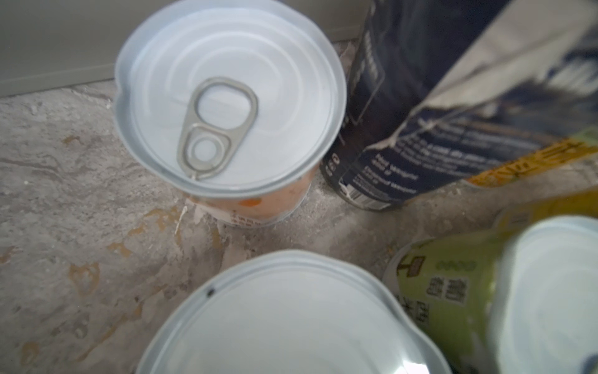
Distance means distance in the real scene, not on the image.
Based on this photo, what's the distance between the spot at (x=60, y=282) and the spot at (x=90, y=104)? 9.6 centimetres
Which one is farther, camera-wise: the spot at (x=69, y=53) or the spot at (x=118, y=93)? The spot at (x=69, y=53)
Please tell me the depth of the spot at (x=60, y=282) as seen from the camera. 10.3 centimetres
